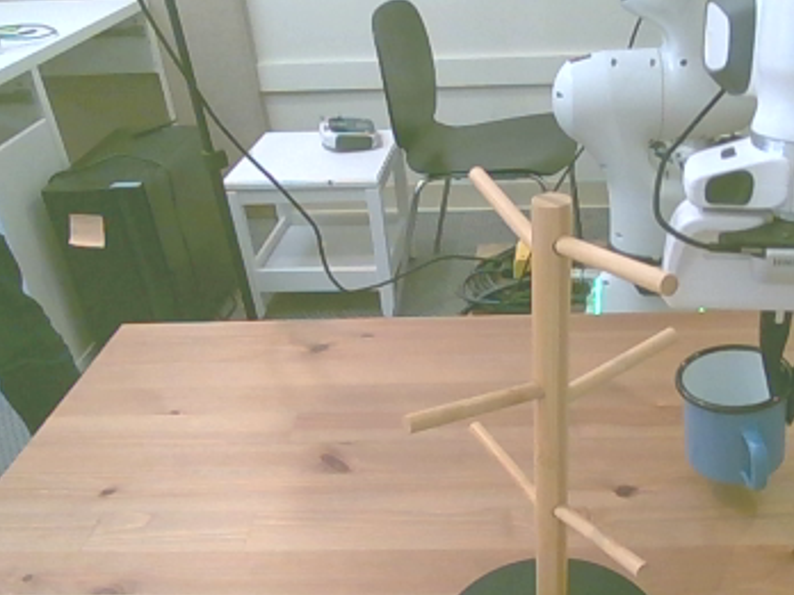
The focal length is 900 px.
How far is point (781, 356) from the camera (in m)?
0.67
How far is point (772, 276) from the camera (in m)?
0.63
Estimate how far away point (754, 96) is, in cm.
60.7
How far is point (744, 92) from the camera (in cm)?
61.2
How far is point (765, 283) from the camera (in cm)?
63.6
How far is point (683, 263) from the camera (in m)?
0.63
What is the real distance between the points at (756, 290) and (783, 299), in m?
0.02
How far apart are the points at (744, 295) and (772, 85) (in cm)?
14.6
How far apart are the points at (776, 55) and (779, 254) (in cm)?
13.6
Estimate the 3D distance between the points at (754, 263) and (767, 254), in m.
0.01
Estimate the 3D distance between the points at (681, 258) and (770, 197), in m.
0.07
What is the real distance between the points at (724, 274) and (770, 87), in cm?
13.0
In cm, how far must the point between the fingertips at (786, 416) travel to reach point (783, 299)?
10.9
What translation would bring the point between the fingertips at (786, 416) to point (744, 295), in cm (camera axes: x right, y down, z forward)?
-4.8, -8.9, -6.3
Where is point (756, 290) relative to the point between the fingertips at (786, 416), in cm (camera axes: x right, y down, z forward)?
-4.1, -9.2, -6.5
